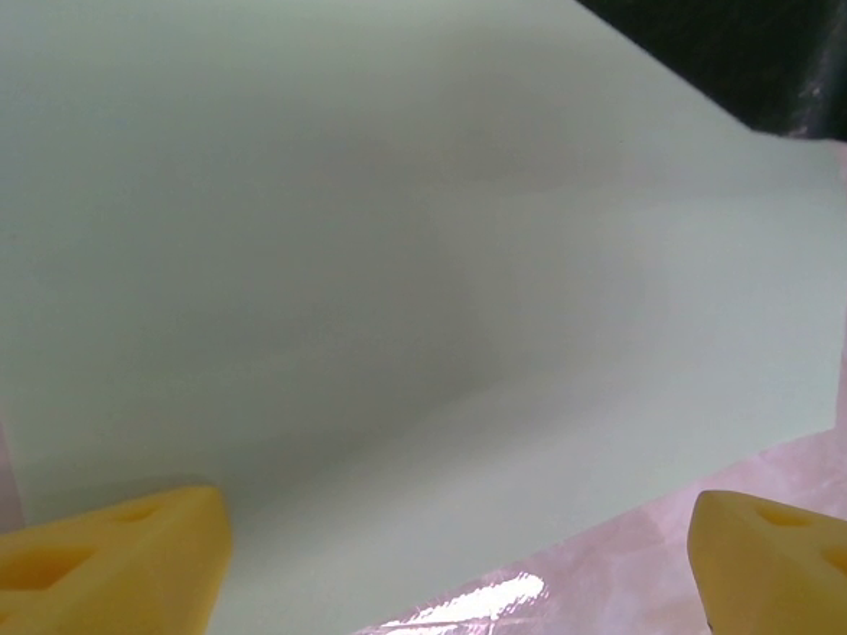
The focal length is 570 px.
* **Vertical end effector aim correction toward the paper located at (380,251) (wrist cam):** up
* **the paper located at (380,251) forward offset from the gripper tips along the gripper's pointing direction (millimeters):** 30
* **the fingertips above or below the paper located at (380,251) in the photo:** below
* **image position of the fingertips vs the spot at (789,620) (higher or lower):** higher
